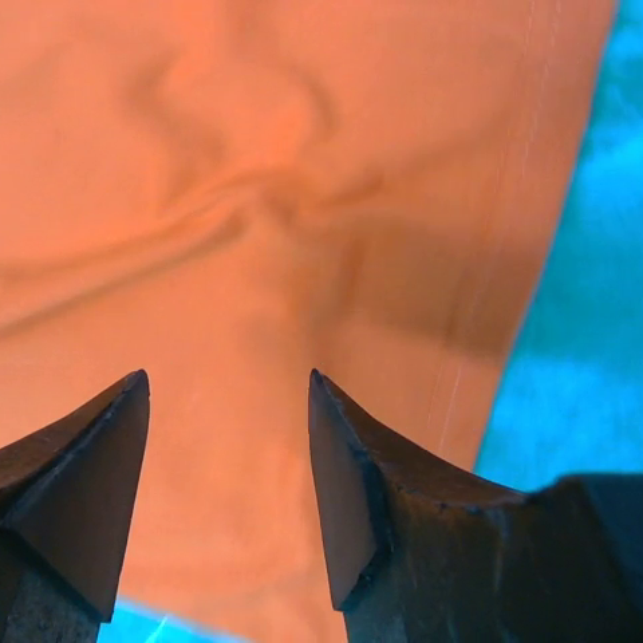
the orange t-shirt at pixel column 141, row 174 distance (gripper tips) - 8 centimetres
